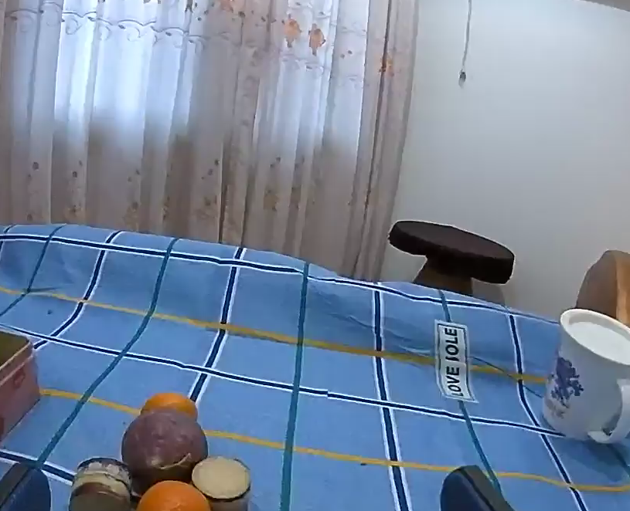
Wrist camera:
### For my depth test, please say which of the spot at pixel (410, 2) and the spot at pixel (428, 471) is the farther object. Tell me briefly.
the spot at pixel (410, 2)

### From this vantage point, how far off is the spot at pixel (4, 408) (cm)? Tell me briefly.
Somewhere near 25.1 cm.

### What is the depth value of the spot at pixel (432, 388) (cm)? Tell me briefly.
Maybe 42.4 cm.

### Of the spot at pixel (379, 57) and the spot at pixel (66, 130), which one is farther from the camera? Tell me briefly.
The spot at pixel (379, 57), by depth.

### Determine the distance from the spot at pixel (410, 2) to the spot at pixel (432, 388). In cm, please. Tell me briefly.
Around 245.9 cm, point to point.

### does the spot at pixel (260, 154) exceed 400 cm in distance from the camera
no

### The spot at pixel (379, 57) to the spot at pixel (428, 471), how far (cm)? Answer in a sentence.
It comes to 227.7 cm.

